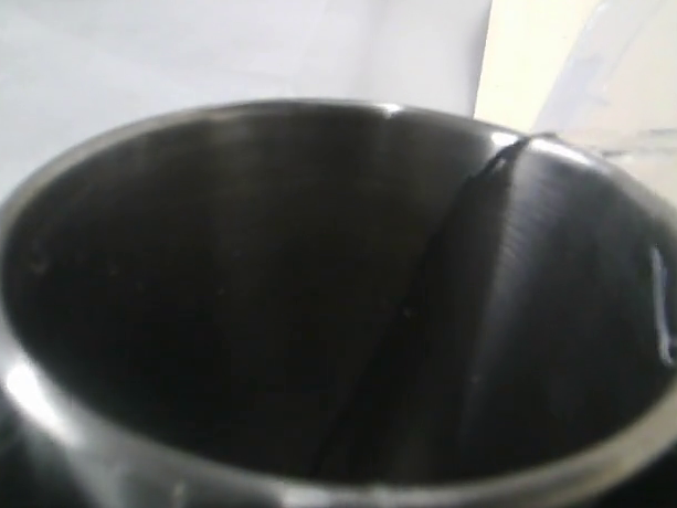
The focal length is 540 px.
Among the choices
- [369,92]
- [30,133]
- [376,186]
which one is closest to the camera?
[376,186]

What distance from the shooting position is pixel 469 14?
0.504 m

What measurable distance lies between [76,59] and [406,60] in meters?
0.263

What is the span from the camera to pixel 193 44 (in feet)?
1.341

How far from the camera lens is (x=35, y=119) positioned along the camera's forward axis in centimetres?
36.4

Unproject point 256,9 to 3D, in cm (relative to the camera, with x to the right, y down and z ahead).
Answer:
(-6.5, -19.5, 42.7)

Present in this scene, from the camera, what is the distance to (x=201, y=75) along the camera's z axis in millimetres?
406

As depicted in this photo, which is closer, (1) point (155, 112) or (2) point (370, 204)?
(2) point (370, 204)

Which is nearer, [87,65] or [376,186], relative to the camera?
[376,186]

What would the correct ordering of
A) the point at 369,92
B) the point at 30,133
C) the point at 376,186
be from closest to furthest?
the point at 376,186 → the point at 30,133 → the point at 369,92

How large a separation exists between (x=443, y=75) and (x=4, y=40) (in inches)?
13.50

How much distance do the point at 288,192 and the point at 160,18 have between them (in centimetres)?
34.4

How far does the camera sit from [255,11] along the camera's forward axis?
42.6cm

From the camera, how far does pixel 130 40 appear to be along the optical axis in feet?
1.295

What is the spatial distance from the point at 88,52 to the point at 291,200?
332 mm

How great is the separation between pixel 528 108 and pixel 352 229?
31.4 cm

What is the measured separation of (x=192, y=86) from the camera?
15.85 inches

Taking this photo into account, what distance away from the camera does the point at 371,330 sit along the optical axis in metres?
0.142

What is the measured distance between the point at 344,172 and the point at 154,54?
0.329m

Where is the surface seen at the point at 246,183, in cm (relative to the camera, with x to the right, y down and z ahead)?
(-2.1, -1.6, 12.3)

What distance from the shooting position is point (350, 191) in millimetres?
130

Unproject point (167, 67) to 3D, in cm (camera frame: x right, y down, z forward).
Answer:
(-12.7, -13.8, 39.9)
